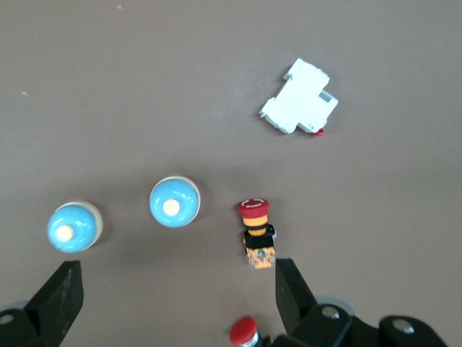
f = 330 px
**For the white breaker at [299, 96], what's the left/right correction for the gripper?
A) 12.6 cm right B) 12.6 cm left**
A) 12.6 cm right

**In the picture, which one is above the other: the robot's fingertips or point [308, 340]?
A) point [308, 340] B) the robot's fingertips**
B) the robot's fingertips

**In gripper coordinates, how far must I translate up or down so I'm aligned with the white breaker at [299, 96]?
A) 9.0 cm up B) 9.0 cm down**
A) 9.0 cm up

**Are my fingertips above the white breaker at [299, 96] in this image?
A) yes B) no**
B) no

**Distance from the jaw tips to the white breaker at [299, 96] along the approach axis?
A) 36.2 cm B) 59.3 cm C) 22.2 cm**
C) 22.2 cm

